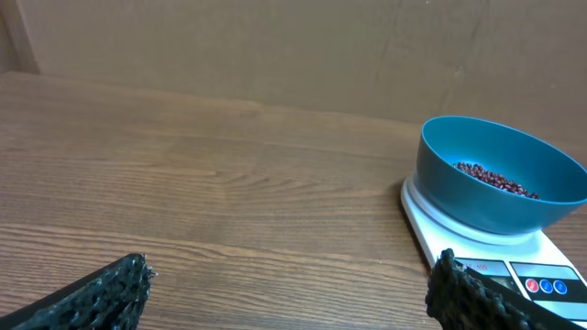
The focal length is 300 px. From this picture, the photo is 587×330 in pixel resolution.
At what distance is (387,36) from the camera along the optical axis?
530 mm

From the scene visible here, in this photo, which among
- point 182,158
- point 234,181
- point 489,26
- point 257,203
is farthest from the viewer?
point 489,26

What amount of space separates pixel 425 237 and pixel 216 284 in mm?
216

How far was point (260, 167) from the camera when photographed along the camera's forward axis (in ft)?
1.372

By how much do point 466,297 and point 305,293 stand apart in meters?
0.206

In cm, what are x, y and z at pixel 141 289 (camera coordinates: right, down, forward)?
(-4.8, 3.8, 9.2)

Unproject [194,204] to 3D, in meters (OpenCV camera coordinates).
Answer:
(-0.115, 0.045, 0.341)

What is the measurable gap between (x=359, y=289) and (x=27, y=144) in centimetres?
45.9

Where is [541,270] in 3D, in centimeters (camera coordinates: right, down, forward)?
(24.7, 10.5, 29.5)

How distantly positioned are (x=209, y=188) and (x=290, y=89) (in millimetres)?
303

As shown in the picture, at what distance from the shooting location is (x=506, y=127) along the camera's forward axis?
0.375 metres

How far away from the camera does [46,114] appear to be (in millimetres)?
467

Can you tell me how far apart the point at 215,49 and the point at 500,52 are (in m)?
0.523

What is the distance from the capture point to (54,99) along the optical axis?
0.507 metres

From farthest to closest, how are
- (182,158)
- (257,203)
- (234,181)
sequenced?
(182,158) > (234,181) > (257,203)

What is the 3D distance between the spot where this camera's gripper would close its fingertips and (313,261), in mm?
211

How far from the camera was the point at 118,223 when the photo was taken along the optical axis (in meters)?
0.305

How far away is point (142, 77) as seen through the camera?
0.587m

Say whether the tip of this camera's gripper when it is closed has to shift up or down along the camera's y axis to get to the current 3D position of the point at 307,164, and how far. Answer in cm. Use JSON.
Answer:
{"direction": "up", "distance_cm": 3.5}

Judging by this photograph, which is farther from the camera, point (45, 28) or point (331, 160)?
point (45, 28)

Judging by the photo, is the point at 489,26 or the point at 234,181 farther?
the point at 489,26

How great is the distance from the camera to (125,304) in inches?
3.28

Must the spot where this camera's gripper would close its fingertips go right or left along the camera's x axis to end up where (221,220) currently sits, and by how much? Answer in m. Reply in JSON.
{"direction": "left", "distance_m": 0.079}

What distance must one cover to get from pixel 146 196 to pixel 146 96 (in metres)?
0.298

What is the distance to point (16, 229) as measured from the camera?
0.930 ft

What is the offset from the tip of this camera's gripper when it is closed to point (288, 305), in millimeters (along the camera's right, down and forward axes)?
(-5, 86, 159)
